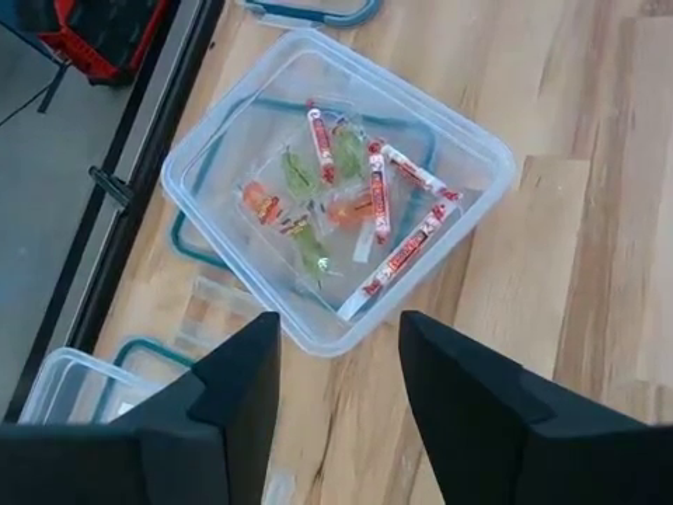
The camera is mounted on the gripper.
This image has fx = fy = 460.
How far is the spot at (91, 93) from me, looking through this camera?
approximately 175.1 centimeters
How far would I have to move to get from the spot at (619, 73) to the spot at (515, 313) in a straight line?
approximately 20.4 centimeters
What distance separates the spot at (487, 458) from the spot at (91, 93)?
approximately 207.4 centimeters
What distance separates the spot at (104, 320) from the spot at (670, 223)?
approximately 48.7 centimeters
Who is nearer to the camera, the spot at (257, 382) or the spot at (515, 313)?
the spot at (257, 382)
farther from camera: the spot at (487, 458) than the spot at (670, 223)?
no
